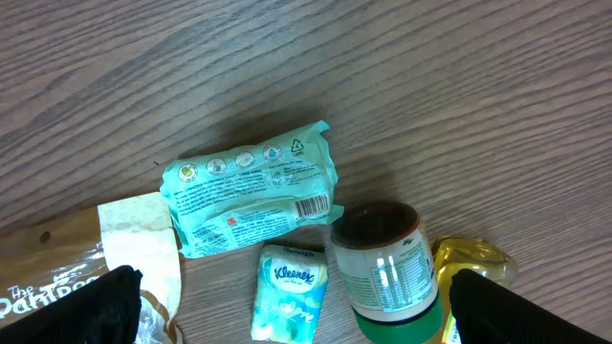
**Question:** Tell me the distance from the viewpoint to the surface at (303, 304). Report lengths in millimetres. Digits only.
**Answer:** 236

**Question:** Tell me the distance from the viewpoint to the surface at (404, 279). Report lengths in millimetres. Digits only.
**Answer:** 196

**Question:** Tell me the distance from the viewpoint to the surface at (242, 60). Report lengths in millimetres. Digits only.
**Answer:** 217

**Question:** Tell me the distance from the viewpoint to the surface at (502, 319). Report lengths in millimetres. Digits only.
**Answer:** 71

**Question:** Tell me the distance from the viewpoint to the surface at (251, 157). Report lengths in millimetres. Digits only.
**Answer:** 208

**Question:** Tell me the distance from the viewpoint to the surface at (105, 113). Report lengths in millimetres. Digits only.
**Answer:** 217

